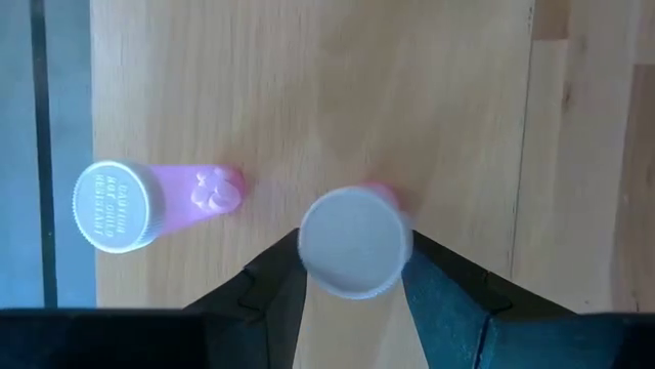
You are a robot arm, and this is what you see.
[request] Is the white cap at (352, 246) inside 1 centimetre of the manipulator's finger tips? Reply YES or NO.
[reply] NO
